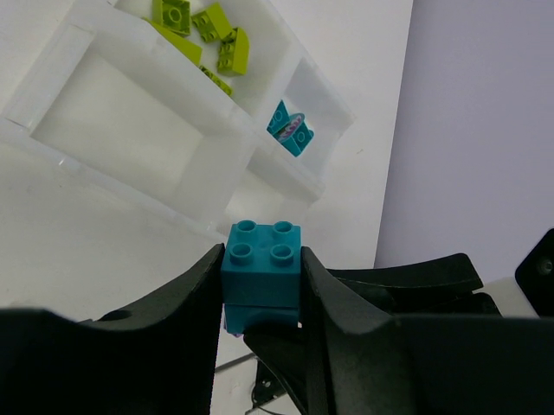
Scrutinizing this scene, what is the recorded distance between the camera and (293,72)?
0.377m

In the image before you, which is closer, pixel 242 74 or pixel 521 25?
pixel 242 74

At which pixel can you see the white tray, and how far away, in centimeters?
(232, 150), 35.0 centimeters

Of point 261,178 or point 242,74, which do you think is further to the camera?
point 261,178

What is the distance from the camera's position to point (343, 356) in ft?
0.173

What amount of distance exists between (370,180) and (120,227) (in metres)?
0.485

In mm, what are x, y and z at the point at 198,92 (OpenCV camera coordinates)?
(-69, -106, 303)

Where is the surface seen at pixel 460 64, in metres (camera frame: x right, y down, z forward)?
(0.354, -0.278, 0.640)

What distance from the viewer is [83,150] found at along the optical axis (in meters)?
0.315

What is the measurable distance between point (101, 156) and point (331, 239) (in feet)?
1.358

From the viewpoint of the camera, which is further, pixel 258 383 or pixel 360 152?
pixel 360 152

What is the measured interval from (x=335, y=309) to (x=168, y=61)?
268 mm

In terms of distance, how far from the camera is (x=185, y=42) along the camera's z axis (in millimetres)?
331

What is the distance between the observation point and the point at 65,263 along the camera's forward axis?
0.323 meters

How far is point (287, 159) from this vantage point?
1.302ft

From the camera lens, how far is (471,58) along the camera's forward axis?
0.628 m

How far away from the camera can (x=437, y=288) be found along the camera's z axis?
0.177 meters

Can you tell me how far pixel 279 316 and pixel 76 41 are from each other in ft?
0.874
